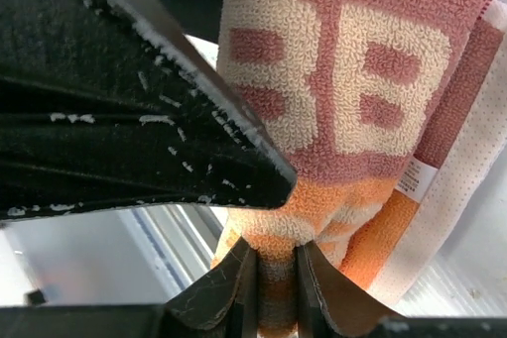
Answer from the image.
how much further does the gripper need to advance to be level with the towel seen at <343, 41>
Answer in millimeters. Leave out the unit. 14
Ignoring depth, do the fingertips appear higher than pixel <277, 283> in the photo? yes
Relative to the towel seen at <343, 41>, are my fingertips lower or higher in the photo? lower
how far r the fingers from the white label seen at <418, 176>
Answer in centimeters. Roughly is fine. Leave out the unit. 6
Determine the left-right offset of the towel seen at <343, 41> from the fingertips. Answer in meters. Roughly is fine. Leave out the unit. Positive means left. -0.02
